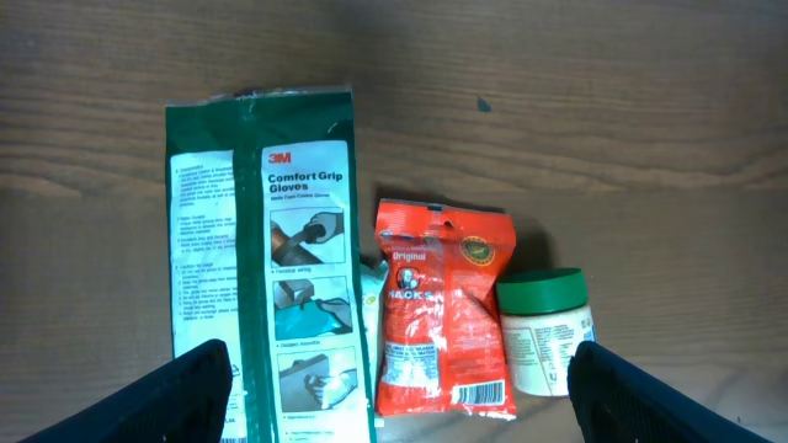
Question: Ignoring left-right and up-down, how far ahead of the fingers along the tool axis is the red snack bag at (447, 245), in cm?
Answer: Approx. 19.3 cm.

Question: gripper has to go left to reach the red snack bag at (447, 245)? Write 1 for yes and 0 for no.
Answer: 0

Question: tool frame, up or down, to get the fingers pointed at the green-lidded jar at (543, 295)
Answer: Move the gripper down.

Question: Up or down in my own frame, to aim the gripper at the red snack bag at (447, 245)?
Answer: Move the gripper down.

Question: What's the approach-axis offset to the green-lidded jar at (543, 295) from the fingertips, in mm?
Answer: Around 160 mm to go.

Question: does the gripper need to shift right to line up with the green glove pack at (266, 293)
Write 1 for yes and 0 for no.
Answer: 0

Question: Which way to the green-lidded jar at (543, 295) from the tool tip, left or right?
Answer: Right!

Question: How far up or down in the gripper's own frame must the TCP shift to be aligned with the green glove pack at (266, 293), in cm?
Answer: Move the gripper 8.7 cm down.

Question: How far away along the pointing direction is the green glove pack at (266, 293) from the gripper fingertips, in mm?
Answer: About 147 mm along the axis.

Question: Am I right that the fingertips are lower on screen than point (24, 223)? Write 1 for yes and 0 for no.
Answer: 1.

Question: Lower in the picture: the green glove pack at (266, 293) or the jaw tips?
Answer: In the picture, the jaw tips appear lower than the green glove pack at (266, 293).

